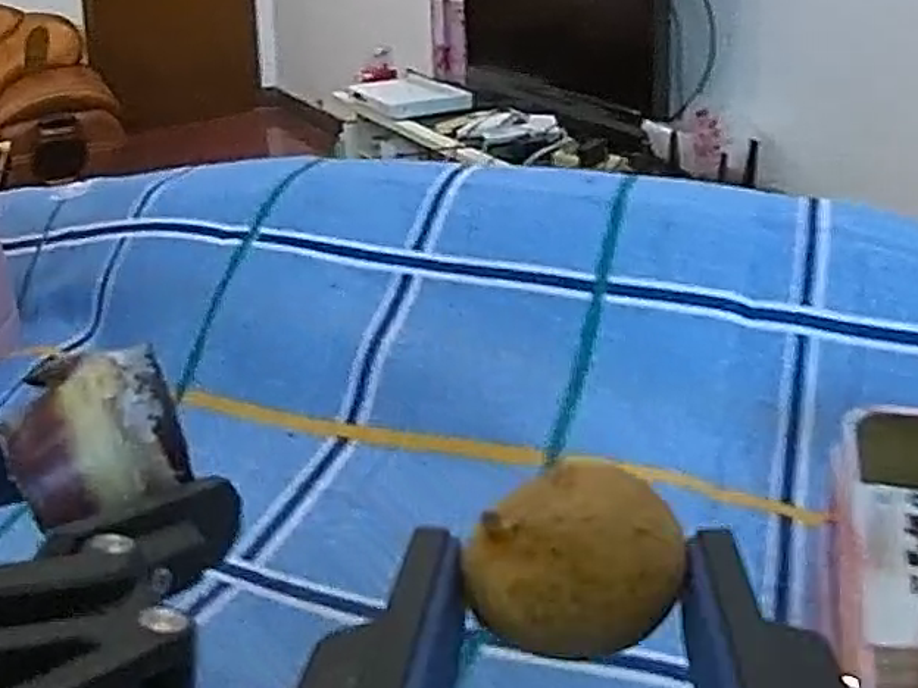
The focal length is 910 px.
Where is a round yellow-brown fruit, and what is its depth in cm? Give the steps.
Location: (575, 559)
Edge pixels: (487, 629), (665, 502)
Size in the image = √((665 − 487)² + (629 − 502)²) = 219 px
Real size ≈ 2.8 cm
Distance = focal length × real size / size in the image = 910 × 2.8 / 219 = 11.6 cm
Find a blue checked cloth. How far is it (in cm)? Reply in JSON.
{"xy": [592, 322], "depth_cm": 33.8}
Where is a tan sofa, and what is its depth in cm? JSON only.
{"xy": [31, 81], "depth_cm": 305.3}
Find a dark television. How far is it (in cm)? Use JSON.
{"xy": [571, 6], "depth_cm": 188.6}
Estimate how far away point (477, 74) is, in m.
2.30
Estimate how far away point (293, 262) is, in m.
0.37
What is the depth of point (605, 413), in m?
0.31
